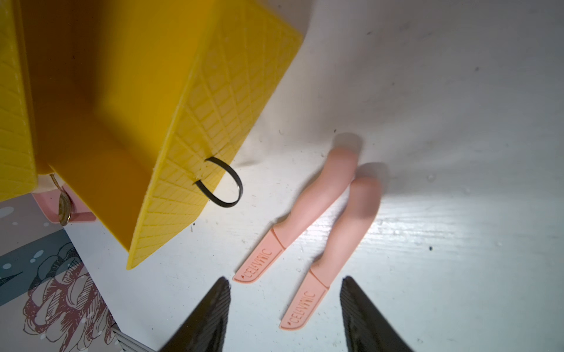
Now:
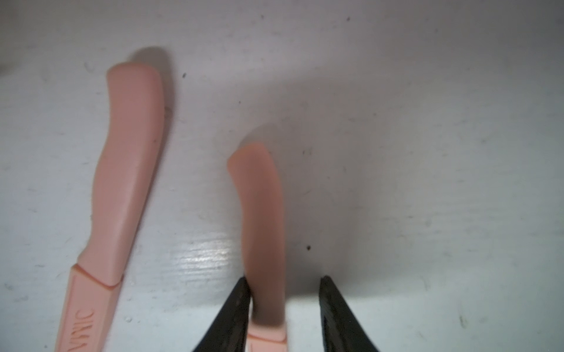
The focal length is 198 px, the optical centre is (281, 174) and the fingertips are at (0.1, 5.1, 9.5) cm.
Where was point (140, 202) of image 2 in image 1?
[321, 213]
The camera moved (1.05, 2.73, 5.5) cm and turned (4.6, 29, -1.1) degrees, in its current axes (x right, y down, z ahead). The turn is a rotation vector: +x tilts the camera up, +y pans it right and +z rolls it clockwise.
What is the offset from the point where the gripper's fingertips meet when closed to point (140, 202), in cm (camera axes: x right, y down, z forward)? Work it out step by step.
Same point in image 1: (321, 213)
Lens distortion: small
With the camera's turn undone = (321, 213) rotated by (-4.6, -29, 1.1) degrees = (217, 231)
Shift in x = 217 - 140 = 77 px
Pixels from centre = 217 - 281 = -64 px
Depth = (focal length × move right - pixels from centre × move ahead) / shift = (198 × 1.05 - (-64) × 5.5) / 77 = (207.9 - (-352)) / 77 = 559.9 / 77 = 7.3 cm
Right of the camera = (x - centre x) × depth / focal length = (140 - 281) × 7.3 / 198 = -5.2 cm
Down from the camera = (y - centre y) × depth / focal length = (202 - 174) × 7.3 / 198 = 1.0 cm
Offset = (right, down, depth) - fingertips = (-5.2, 1.0, 7.3) - (0.1, 5.1, 9.5) = (-5.3, -4.1, -2.2) cm
Between the fingers? no
